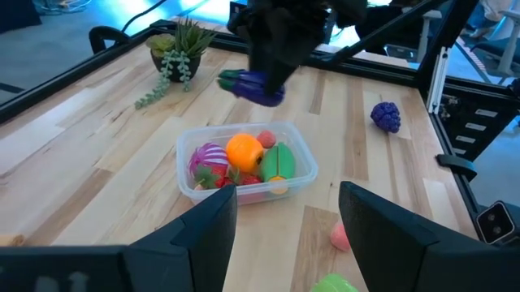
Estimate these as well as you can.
The small red ball at <266, 138> has a depth from the camera of 15.3 inches.
